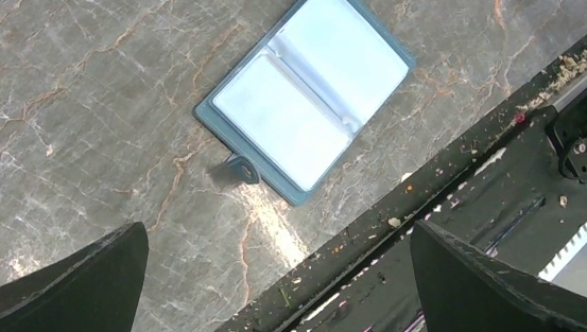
<question>How far off is pixel <93, 297> from whoever took this picture?</question>
<answer>about 0.105 m</answer>
<question>Do you think the black rail at <387, 293> or pixel <584, 277> is closer to the camera?</question>
<answer>the black rail at <387, 293></answer>
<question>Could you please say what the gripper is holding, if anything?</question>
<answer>Nothing</answer>
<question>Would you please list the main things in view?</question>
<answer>A blue-grey framed object with two white sections, a grey marble-patterned surface, a worn black edge strip, and two dark gripper fingers are in view.</answer>
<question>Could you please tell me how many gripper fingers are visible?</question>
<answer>Two</answer>
<question>Find the distance between pixel <179, 162> and the camera.</question>
<answer>about 0.316 m</answer>
<question>farther from camera: pixel <105, 321> than pixel <473, 106>? Write 1 for yes and 0 for no.</question>
<answer>0</answer>
